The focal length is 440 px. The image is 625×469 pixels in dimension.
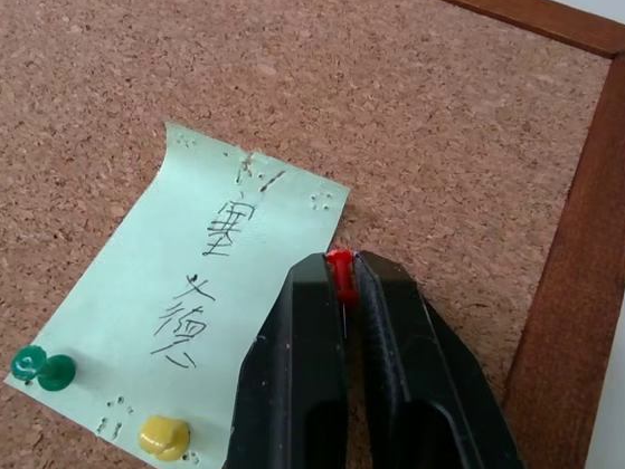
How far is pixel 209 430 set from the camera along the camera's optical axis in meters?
0.09

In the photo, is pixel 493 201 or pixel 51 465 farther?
pixel 493 201

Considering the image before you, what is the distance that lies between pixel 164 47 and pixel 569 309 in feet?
0.46

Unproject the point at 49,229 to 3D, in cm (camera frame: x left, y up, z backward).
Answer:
(6.7, 0.1, -10.8)

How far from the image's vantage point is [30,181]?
0.11 m

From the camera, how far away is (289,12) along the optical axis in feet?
0.49

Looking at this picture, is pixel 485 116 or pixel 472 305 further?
pixel 485 116

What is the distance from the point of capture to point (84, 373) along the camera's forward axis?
0.305ft

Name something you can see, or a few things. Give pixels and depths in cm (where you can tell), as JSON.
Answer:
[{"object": "green pushpin", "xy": [43, 370], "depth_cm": 8.4}, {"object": "red pushpin", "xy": [339, 277]}, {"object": "yellow pushpin", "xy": [164, 437], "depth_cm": 8.6}, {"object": "green note", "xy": [195, 328], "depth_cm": 9.9}]

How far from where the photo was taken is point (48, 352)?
0.310ft

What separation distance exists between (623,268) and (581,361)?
28mm

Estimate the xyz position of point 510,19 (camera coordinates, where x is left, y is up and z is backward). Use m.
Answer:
(-0.069, 0.075, -0.153)

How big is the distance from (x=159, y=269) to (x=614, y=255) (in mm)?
113

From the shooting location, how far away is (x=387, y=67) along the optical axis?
0.461ft

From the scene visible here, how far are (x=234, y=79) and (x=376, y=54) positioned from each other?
4.7 centimetres

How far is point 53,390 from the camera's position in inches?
3.58

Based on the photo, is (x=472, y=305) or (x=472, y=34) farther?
(x=472, y=34)

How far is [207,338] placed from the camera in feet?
0.32
